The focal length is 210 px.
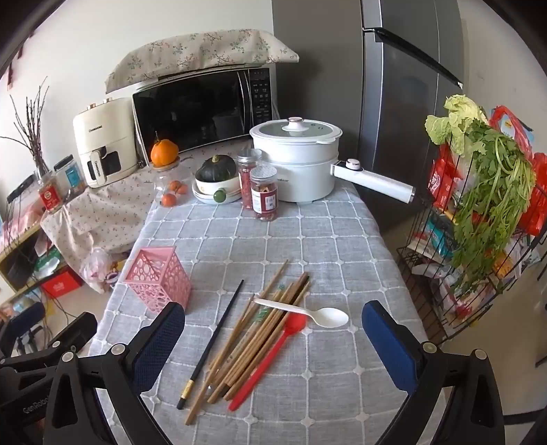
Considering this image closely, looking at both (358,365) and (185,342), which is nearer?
(358,365)

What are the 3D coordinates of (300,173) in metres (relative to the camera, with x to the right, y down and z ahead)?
(0.063, -0.112, 0.482)

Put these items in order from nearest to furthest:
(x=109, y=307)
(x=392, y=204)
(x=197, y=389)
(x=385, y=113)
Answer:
(x=197, y=389) < (x=109, y=307) < (x=385, y=113) < (x=392, y=204)

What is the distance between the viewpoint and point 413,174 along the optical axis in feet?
2.493

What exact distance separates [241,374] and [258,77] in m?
0.766

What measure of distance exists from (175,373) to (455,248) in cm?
57.2

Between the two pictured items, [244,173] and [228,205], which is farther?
[228,205]

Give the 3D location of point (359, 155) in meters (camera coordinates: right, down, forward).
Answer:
(0.277, -0.221, 0.633)

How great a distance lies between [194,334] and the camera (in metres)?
0.285

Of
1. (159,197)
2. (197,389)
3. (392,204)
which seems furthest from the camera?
(392,204)

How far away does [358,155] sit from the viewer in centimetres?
63.5

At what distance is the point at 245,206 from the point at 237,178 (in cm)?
7.4

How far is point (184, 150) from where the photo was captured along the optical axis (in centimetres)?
62.7

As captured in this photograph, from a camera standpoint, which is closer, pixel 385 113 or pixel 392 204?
pixel 385 113

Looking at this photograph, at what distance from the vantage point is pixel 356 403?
18.5 centimetres

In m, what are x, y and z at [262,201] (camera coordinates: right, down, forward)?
(-0.024, -0.046, 0.463)

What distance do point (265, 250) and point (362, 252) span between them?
197 millimetres

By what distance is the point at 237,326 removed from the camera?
11.30 inches

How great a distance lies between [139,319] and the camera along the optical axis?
0.985 feet

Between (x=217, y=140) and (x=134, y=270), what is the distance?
1.709ft

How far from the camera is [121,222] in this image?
0.645 m

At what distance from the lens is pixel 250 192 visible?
1.658 feet

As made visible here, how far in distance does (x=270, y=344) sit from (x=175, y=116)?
64.7cm
